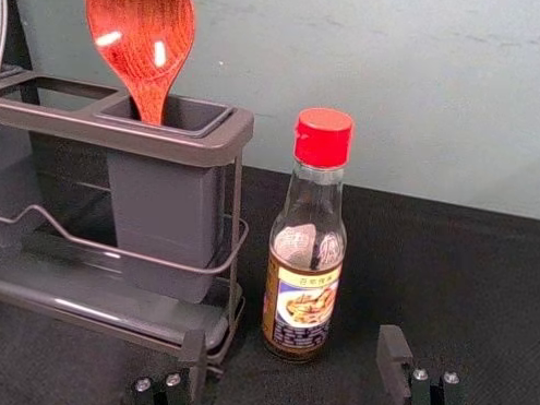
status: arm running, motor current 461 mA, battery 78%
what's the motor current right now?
the motor current is 461 mA.
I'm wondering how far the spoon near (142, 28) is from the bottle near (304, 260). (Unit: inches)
6.3 in.
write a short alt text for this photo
a glass bottle of dark liquid with a red lid stands beside a grey utensil holder on a black surface.
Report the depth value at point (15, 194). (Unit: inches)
11.7 in.
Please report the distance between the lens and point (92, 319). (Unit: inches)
11.7 in.
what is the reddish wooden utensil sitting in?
a grey utensil holder
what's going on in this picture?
a gripper is facing a red-topped bottle that stands next to a dark grey rack with a reddish wooden spoon in it.
